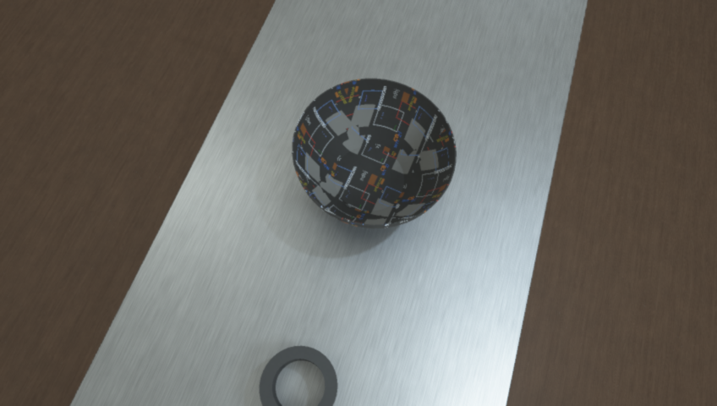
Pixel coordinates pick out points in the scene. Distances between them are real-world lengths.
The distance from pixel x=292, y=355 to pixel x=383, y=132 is 16.3 inches.
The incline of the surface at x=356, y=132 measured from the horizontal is 51 deg.
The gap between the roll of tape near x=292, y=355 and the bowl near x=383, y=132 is 7.5 inches.
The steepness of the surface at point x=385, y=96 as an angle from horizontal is 69 deg.
